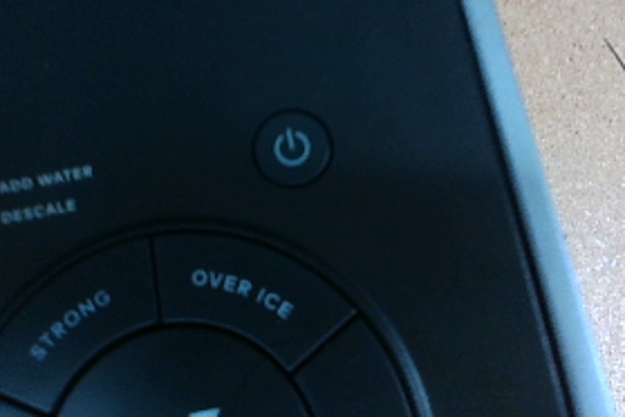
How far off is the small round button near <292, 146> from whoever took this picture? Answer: I'd estimate 0.106 meters.
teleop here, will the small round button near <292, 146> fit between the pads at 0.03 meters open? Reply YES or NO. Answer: YES
